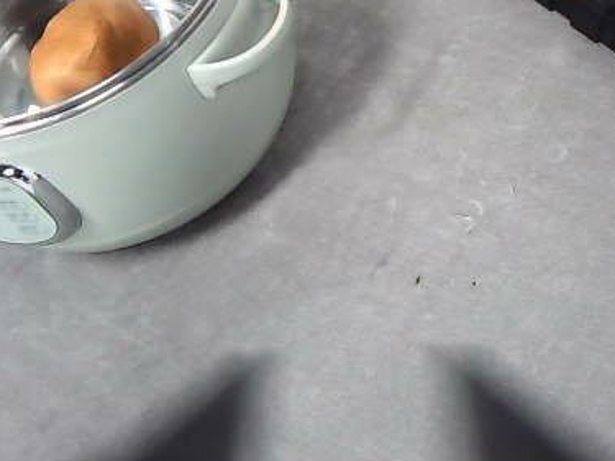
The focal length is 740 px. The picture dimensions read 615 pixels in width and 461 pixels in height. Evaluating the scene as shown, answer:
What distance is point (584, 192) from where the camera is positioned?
42.6 centimetres

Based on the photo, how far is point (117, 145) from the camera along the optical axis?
15.34 inches

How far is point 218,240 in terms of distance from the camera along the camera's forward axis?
0.471 metres

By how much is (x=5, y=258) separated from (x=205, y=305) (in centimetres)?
15.3

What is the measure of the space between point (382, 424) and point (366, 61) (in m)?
0.256

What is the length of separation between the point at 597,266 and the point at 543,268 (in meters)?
0.029

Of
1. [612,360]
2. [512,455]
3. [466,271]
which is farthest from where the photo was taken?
[466,271]

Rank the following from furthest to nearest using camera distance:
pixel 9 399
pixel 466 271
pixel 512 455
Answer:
1. pixel 9 399
2. pixel 466 271
3. pixel 512 455

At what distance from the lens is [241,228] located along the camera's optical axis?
0.471 metres

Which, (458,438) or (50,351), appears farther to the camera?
(50,351)

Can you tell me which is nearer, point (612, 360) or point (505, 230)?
point (612, 360)

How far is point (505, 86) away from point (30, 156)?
0.957 ft

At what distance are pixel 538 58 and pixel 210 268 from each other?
10.05 inches

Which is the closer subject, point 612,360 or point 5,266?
point 612,360

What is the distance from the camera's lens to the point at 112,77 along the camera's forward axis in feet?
1.212

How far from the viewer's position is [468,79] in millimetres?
489

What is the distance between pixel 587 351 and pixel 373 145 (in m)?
0.186

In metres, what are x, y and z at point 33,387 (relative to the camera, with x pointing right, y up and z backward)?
(-0.160, -0.092, -0.452)

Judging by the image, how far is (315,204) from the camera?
466 mm

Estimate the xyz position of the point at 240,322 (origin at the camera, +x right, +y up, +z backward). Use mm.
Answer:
(-39, -53, -437)

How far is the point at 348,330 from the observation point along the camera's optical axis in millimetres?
417

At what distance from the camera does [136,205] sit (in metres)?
0.425

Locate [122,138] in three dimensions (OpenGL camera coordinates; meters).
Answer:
(-0.095, 0.048, -0.388)
